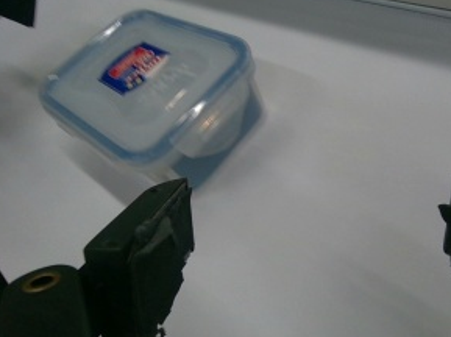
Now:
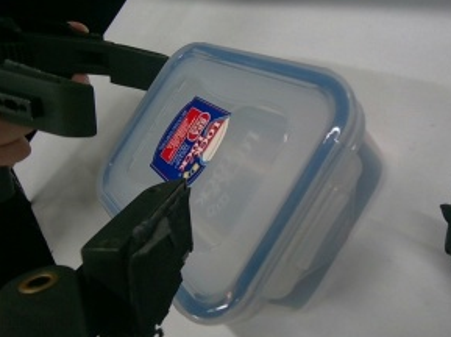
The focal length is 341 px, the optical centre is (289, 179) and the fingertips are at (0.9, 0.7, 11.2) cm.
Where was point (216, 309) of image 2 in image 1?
[138, 156]
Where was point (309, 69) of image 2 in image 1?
[226, 35]
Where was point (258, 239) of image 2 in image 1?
[177, 118]
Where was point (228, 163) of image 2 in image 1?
[164, 79]
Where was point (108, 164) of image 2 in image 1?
[54, 77]
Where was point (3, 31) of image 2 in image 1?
out of view
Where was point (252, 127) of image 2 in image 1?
[183, 61]
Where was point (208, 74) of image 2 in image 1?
[154, 29]
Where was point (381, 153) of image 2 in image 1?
[262, 100]
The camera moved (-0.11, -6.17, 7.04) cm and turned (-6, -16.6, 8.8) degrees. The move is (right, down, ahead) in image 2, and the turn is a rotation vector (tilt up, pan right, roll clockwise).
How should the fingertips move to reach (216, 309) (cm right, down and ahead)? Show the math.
In image 1: (138, 156)
Lens distortion: small
Without the rotation = (138, 156) rotated by (6, 16.6, -8.8) degrees = (240, 138)
Shift in y = 138 - 309 = -171 px
Pixels from centre = 138 - 179 = -41 px
Depth = (focal length · move down - pixels from centre · move ahead) / shift = (341 · (-6.17) - (-41) · 7.04) / (-171) = (-2103.97 - (-288.64)) / (-171) = -1815.33 / (-171) = 10.6 cm
Right of the camera = (x - centre x) · depth / focal length = (216 - 289) · 10.6 / 341 = -2.3 cm
Down from the camera = (y - centre y) · depth / focal length = (309 - 179) · 10.6 / 341 = 4.0 cm
From the fingertips = (right, down, depth) - fingertips = (-2.3, 4.0, 10.6) - (0.9, 0.7, 11.2) = (-3.2, 3.3, -0.6) cm
Between the fingers? no
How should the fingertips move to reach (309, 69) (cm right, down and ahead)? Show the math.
In image 1: (226, 35)
Lens distortion: small
Without the rotation = (226, 35) rotated by (6, 16.6, -8.8) degrees = (300, -1)
Shift in y = -1 - 69 = -70 px
Pixels from centre = -1 - 179 = -180 px
Depth = (focal length · move down - pixels from centre · move ahead) / shift = (341 · (-6.17) - (-180) · 7.04) / (-70) = (-2103.97 - (-1267.2)) / (-70) = -836.77 / (-70) = 12.0 cm
Right of the camera = (x - centre x) · depth / focal length = (309 - 289) · 12.0 / 341 = 0.7 cm
Down from the camera = (y - centre y) · depth / focal length = (69 - 179) · 12.0 / 341 = -3.9 cm
From the fingertips = (right, down, depth) - fingertips = (0.7, -3.9, 12.0) - (0.9, 0.7, 11.2) = (-0.2, -4.6, 0.8) cm
Between the fingers? no
